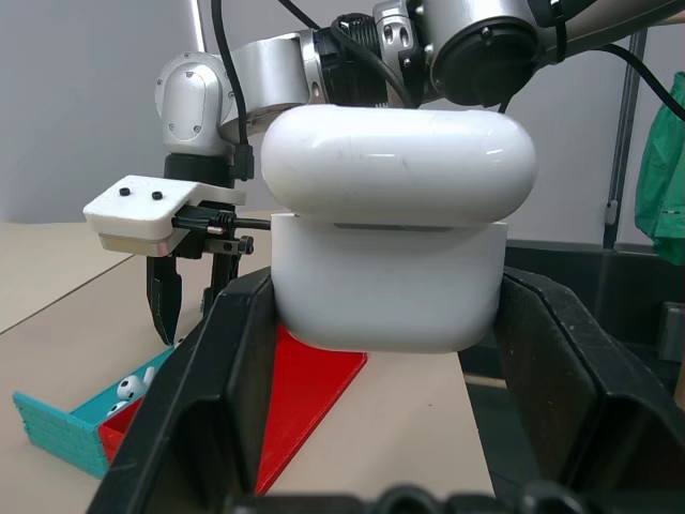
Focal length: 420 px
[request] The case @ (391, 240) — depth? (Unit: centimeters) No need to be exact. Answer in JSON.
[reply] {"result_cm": 8}
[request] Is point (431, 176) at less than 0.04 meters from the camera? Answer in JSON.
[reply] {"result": false}
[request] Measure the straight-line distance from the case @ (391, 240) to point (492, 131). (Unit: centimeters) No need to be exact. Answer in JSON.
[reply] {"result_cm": 3}
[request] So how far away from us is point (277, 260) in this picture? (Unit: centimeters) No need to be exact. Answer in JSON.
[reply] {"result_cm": 9}
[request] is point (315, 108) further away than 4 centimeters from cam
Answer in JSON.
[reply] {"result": true}
